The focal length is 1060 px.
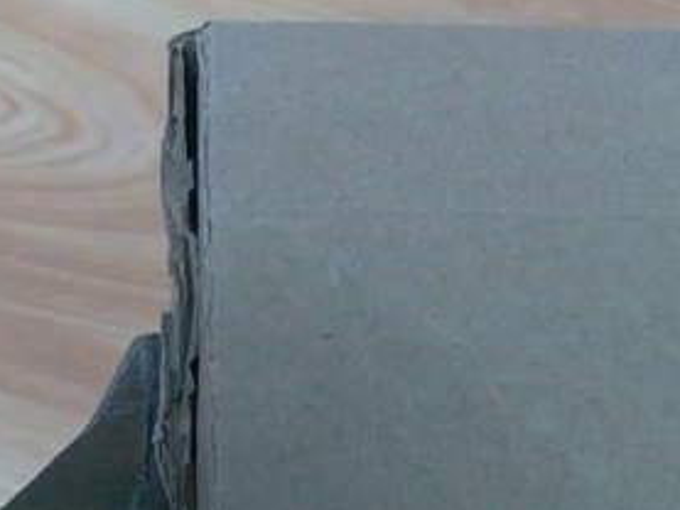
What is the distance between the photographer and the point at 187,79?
96 millimetres

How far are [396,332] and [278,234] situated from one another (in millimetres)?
13

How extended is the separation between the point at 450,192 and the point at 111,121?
0.707ft

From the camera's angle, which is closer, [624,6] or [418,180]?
[418,180]

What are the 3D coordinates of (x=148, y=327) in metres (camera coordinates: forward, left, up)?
(0.275, 0.051, -0.019)

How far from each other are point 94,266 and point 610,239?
206 millimetres

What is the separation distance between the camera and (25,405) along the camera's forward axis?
0.867 ft

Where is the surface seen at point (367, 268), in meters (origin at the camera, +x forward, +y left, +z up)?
(0.088, -0.002, -0.001)

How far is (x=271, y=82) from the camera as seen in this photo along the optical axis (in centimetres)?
9.6

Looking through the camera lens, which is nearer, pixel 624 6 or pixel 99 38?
pixel 99 38

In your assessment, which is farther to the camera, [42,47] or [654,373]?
[42,47]

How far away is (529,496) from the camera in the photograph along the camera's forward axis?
0.080 meters

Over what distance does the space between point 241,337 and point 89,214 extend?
0.688 ft

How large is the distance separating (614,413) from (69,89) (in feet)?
0.779

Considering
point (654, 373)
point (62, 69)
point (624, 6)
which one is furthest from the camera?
point (624, 6)

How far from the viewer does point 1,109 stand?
288mm

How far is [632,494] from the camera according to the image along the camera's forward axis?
0.267ft

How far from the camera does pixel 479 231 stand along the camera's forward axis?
9.1 centimetres

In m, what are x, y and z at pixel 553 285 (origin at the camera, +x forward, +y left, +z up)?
(0.089, -0.017, -0.002)

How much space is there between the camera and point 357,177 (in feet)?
0.301

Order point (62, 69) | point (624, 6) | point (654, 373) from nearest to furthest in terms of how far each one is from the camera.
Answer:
point (654, 373), point (62, 69), point (624, 6)

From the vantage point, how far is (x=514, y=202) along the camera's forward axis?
0.305ft
